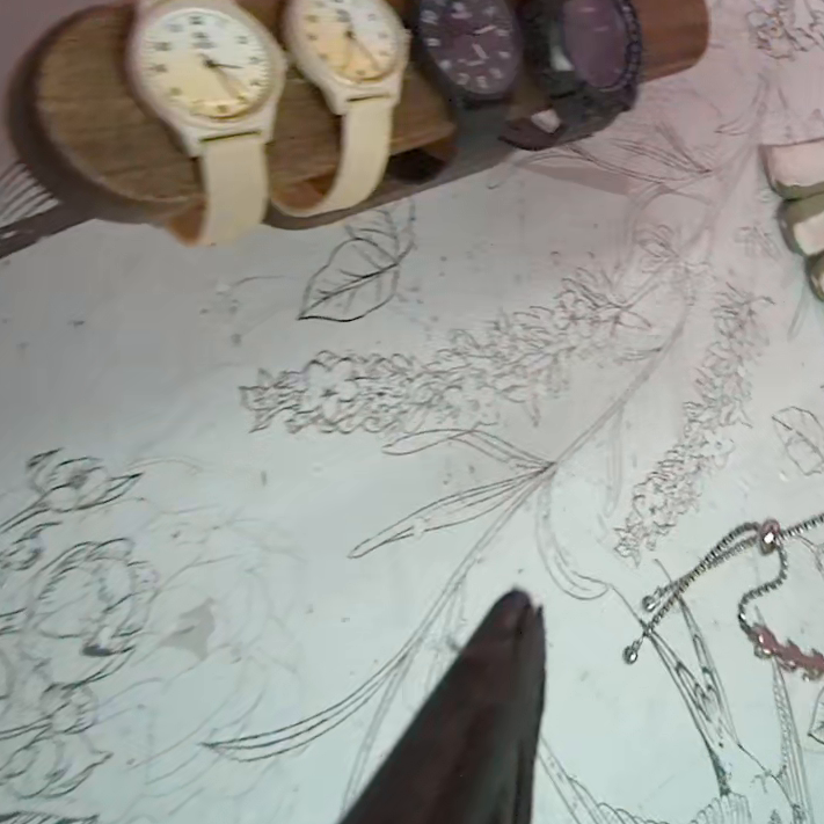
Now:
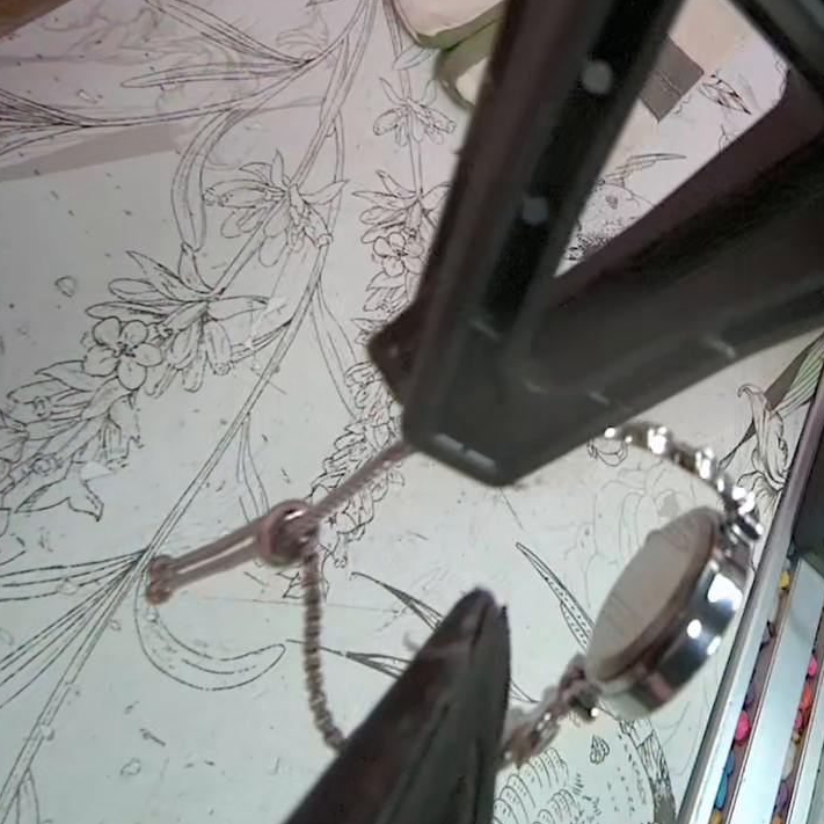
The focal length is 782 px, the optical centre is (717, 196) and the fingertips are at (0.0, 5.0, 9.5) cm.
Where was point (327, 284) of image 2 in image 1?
[685, 334]
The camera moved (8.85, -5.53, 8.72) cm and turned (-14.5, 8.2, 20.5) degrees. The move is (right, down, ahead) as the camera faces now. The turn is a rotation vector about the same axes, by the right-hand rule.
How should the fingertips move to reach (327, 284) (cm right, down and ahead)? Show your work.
Match in image 1: (685, 334)
Lens distortion: small
Corrected for the turn = (685, 334) rotated by (14.5, -8.2, -20.5) degrees = (590, 161)
Disparity in x = 590 − 327 = 263 px
Pixels from centre = 590 − 717 = -127 px
Depth = (focal length × move right − pixels from centre × move ahead) ÷ disparity = (782 × 8.85 − (-127) × 8.72) ÷ 263 = (6920.7 − (-1107.44)) ÷ 263 = 8028.14 ÷ 263 = 30.5 cm
Right of the camera ≈ -15.2 cm
Down from the camera ≈ 3.2 cm
Offset = (right, down, depth) − fingertips = (-15.2, 3.2, 30.5) − (0.0, 5.0, 9.5) = (-15.2, -1.8, 21.0) cm
If I closed now, would that point be between the fingertips? no
